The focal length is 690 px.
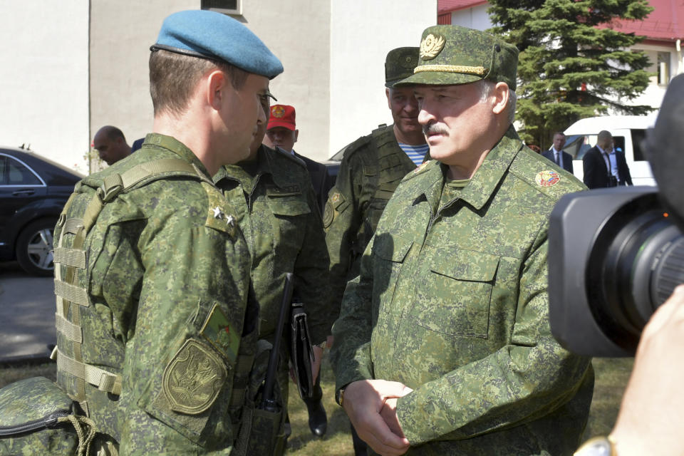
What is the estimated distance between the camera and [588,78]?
23812 millimetres

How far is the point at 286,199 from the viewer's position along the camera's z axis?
3428mm

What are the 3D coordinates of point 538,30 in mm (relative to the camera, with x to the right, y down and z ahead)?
(6909, -6934, 24266)

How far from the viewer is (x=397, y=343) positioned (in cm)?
221

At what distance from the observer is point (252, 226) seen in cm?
329

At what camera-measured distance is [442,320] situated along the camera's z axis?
2.07 m

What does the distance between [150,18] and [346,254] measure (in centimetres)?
1144

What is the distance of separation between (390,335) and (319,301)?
1.36m

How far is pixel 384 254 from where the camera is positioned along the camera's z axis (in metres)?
2.38

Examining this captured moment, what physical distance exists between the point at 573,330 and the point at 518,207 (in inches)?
44.3

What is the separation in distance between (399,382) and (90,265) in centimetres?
106

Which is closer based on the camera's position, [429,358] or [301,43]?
[429,358]

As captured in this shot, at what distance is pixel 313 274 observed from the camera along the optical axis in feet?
11.7

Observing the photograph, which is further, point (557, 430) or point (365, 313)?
point (365, 313)

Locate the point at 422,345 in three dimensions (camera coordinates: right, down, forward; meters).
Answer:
(0.25, 0.36, 2.11)

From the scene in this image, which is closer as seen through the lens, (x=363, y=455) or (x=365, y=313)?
(x=365, y=313)

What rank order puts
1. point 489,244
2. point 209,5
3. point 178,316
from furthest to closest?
1. point 209,5
2. point 489,244
3. point 178,316

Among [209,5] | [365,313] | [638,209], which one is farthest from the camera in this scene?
[209,5]

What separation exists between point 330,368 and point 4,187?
5.56 meters

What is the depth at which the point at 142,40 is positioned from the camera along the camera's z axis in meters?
13.9

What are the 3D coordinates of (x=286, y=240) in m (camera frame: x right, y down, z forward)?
(-0.27, 0.06, 3.37)

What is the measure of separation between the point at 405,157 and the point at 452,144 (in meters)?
1.79

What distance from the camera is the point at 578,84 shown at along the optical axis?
963 inches
